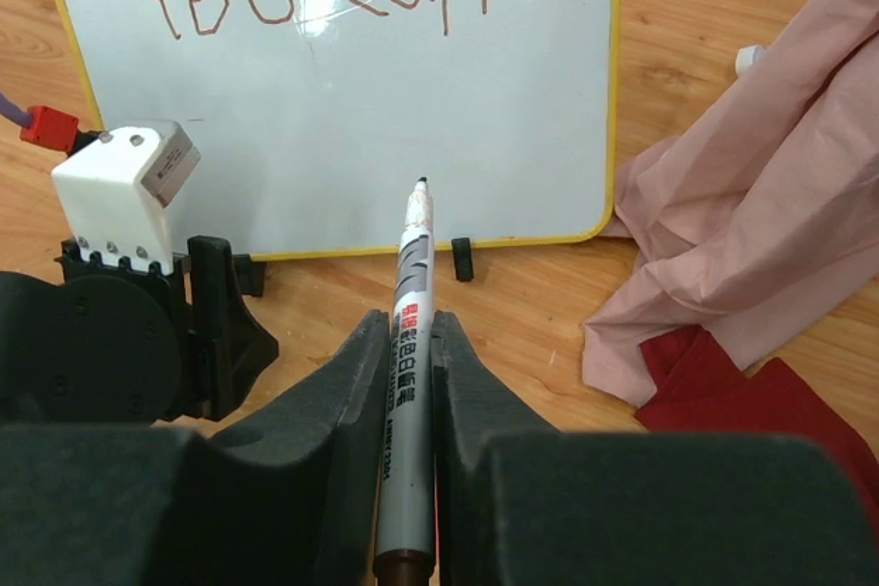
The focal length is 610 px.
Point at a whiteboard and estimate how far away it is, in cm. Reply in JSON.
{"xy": [370, 51], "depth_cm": 37.9}
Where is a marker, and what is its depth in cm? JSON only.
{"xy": [404, 536], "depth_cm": 8.9}
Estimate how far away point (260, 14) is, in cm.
37.4
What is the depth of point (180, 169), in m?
0.300
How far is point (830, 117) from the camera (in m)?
0.228
